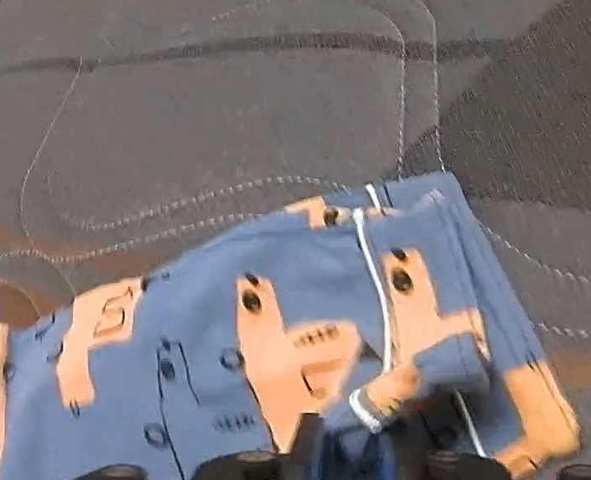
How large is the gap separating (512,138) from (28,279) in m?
0.269

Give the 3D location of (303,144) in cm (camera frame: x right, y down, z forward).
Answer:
(0.4, -4.7, 30.4)

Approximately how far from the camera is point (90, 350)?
25.3 centimetres

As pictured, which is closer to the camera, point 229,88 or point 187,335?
point 187,335

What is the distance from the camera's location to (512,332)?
7.86 inches

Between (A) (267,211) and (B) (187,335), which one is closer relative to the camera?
(B) (187,335)

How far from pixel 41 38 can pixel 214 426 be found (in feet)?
1.552

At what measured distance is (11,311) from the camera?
32.7 centimetres

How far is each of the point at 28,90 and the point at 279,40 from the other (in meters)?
0.249

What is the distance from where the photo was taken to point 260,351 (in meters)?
0.228

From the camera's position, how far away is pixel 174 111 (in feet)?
1.203

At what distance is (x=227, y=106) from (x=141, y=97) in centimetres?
8.1

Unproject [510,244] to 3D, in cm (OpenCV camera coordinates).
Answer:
(8.2, 0.1, 22.7)

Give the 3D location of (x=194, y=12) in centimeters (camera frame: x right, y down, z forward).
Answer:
(-7.6, -16.9, 43.5)

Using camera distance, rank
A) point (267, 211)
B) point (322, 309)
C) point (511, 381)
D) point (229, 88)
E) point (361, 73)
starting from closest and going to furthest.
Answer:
point (511, 381) → point (322, 309) → point (267, 211) → point (361, 73) → point (229, 88)

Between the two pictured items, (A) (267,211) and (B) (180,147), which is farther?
(B) (180,147)

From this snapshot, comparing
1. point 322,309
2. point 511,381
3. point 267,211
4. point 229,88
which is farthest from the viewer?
point 229,88

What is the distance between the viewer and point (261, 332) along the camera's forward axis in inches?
9.13

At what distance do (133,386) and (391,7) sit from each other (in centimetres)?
25.2

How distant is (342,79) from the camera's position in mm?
321

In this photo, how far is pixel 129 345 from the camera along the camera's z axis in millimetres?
247

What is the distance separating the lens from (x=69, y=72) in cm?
47.0

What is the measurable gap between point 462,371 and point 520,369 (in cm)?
3.4
